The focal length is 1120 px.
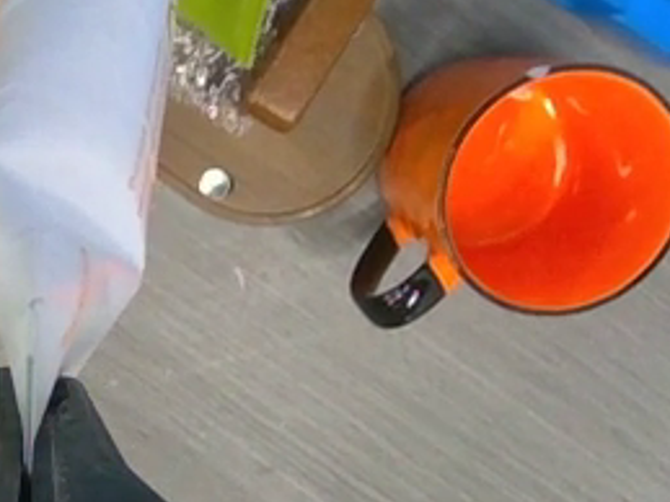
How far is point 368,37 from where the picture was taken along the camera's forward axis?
444 mm

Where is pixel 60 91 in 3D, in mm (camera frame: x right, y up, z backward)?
(-38, 22, -151)

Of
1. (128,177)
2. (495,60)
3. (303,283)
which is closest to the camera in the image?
(128,177)

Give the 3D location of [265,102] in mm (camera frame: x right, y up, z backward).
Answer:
(-23, 47, -359)

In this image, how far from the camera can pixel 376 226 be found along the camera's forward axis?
0.49 metres

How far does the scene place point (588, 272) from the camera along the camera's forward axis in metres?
0.45

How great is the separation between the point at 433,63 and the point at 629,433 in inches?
7.59

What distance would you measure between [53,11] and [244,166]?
27.9 cm

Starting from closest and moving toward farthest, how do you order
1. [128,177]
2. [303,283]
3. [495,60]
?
[128,177] < [495,60] < [303,283]

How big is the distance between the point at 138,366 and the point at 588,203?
193mm

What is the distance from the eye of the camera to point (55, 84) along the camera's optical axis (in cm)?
15.2

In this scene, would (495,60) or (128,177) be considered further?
(495,60)

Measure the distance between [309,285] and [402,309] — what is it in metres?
0.07

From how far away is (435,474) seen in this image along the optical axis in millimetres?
528

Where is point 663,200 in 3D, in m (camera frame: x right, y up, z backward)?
(0.111, 0.018, -0.433)

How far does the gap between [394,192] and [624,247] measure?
0.08 metres

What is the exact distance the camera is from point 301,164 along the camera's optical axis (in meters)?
0.45

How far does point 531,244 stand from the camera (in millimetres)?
487

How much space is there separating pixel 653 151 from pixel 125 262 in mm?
322

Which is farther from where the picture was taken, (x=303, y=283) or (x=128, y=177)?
(x=303, y=283)

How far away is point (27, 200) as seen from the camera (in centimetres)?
14.0

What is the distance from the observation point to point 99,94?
15.5 centimetres
